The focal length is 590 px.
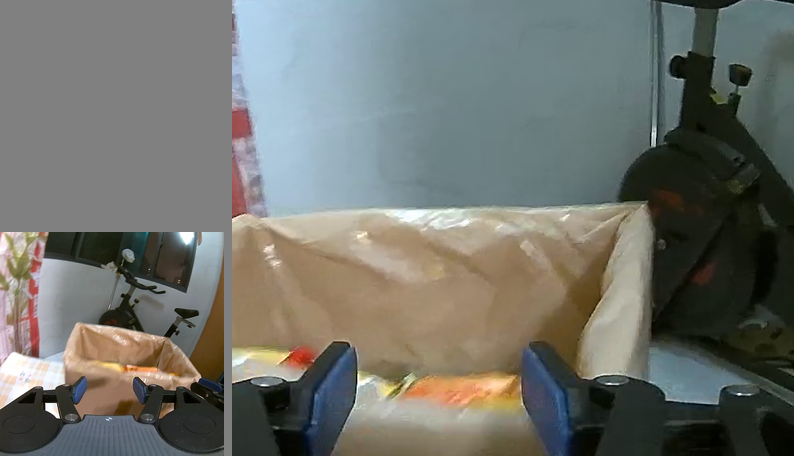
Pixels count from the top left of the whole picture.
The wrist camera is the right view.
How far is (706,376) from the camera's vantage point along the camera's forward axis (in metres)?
1.380

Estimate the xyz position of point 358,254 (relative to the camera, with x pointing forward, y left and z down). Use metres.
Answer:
(0.391, 0.103, 0.018)

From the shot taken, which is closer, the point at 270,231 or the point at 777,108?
the point at 270,231

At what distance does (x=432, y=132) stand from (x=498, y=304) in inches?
39.93

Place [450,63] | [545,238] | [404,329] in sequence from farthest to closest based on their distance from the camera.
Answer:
[450,63] > [404,329] > [545,238]

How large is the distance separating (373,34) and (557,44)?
1.618 ft

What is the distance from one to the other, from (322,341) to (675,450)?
0.380 metres

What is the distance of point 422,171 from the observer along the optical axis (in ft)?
4.401

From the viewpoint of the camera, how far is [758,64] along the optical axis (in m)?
1.377

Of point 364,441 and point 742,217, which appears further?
point 742,217

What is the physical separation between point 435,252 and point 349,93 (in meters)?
0.934

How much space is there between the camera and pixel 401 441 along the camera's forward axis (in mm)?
150

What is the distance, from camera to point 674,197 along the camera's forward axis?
1.364 metres

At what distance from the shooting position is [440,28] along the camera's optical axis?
4.272 ft

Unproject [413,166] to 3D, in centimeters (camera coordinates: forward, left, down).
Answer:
(132.6, 22.3, -13.9)

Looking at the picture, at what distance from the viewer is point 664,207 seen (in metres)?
1.408

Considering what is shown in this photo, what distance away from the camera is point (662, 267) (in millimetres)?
1428

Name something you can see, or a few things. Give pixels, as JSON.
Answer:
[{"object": "snacks", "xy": [443, 388]}]
